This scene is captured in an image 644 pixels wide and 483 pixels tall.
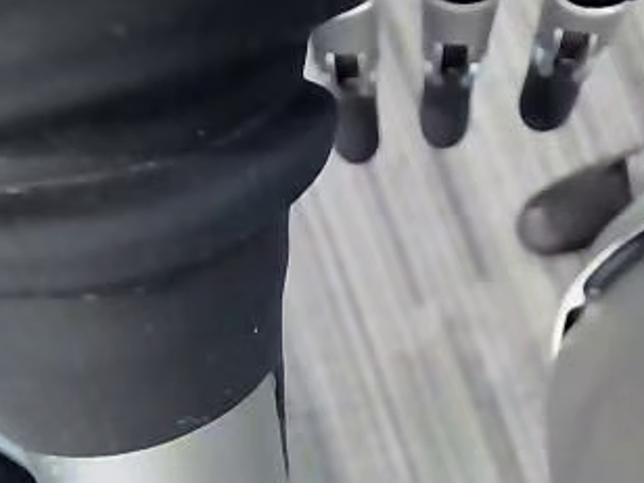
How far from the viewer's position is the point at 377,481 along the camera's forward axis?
2.350ft

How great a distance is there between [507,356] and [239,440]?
596 mm

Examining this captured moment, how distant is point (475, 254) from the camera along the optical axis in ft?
2.133

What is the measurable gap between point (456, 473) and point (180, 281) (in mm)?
669

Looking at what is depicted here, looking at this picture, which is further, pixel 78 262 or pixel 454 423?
pixel 454 423

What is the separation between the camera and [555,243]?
0.607 metres

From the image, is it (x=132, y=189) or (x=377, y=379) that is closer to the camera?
(x=132, y=189)

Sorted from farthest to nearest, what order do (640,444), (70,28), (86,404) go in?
(640,444) > (86,404) > (70,28)

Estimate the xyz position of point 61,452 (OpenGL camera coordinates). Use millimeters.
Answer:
(-29, -24, -80)

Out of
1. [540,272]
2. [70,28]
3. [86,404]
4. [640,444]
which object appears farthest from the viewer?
[540,272]

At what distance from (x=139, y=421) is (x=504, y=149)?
0.602 meters

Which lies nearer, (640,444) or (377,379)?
(640,444)

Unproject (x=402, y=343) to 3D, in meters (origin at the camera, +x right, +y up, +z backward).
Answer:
(0.089, -0.112, -0.695)

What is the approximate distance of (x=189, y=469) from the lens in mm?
84

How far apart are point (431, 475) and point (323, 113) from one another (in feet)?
2.230

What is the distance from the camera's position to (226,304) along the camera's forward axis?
7.3cm

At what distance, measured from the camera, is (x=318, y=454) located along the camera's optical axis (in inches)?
29.51

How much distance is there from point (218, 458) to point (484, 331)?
597mm

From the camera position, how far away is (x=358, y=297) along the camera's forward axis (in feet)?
2.356

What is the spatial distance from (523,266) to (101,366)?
23.60 inches

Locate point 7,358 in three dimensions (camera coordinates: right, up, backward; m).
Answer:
(-0.032, -0.012, -0.072)

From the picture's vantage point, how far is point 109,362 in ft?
0.235

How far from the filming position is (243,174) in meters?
0.064
